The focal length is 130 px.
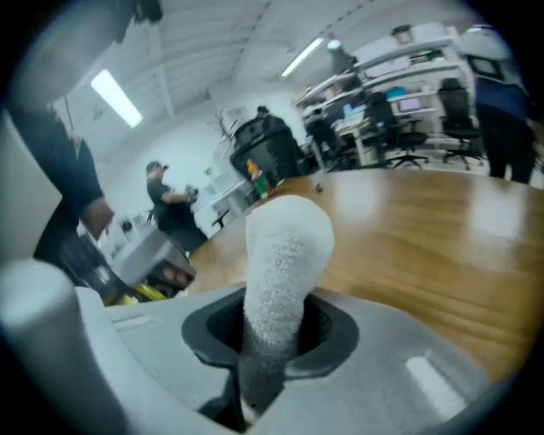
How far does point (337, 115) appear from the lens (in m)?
2.02

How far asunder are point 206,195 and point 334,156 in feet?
7.55

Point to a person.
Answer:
[166, 204]

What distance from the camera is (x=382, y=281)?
113mm

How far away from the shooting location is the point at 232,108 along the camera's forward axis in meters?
2.19

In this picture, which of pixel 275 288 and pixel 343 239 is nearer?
pixel 275 288

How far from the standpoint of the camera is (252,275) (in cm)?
8.0

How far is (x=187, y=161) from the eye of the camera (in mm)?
2133

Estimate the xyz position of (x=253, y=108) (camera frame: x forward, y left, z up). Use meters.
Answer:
(2.394, 0.470, 2.511)

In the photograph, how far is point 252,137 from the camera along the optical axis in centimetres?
79.5

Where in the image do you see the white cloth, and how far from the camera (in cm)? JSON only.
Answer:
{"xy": [284, 254], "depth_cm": 7.5}

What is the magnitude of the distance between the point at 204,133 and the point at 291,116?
226.6 centimetres

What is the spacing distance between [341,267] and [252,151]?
96.6 centimetres

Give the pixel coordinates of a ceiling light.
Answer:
[116, 96]

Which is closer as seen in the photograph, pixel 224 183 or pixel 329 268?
pixel 329 268

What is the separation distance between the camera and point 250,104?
7.693 feet

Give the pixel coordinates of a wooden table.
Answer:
[433,247]

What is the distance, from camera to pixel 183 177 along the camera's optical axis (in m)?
2.16

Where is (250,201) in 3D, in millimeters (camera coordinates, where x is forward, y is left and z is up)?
(2241, 425, 286)

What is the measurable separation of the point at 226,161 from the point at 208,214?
3.829ft

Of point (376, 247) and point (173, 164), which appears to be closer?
point (376, 247)
